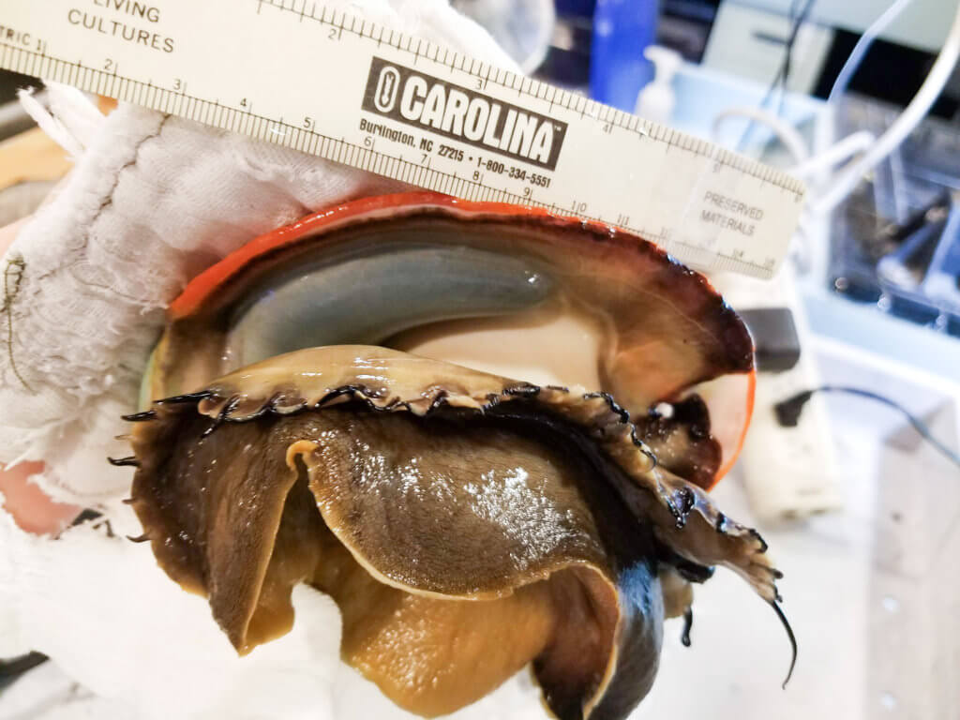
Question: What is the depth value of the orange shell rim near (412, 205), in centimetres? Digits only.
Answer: 15

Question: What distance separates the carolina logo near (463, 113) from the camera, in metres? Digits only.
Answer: 0.15

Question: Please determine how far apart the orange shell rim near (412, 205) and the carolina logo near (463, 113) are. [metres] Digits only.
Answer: 0.02

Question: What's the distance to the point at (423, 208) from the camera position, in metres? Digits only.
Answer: 0.15

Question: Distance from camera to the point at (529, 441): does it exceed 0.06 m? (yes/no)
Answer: Yes

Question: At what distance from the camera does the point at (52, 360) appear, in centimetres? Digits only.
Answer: 16

